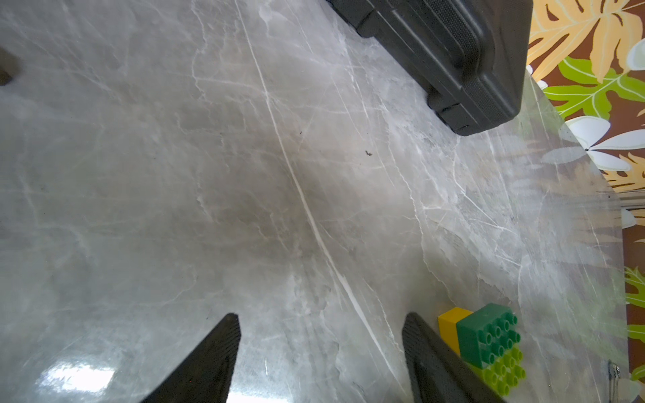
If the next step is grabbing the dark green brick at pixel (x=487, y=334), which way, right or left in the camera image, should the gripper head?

right

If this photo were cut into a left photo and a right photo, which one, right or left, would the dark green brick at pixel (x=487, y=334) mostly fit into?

right

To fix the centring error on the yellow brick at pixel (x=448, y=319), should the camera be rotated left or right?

right

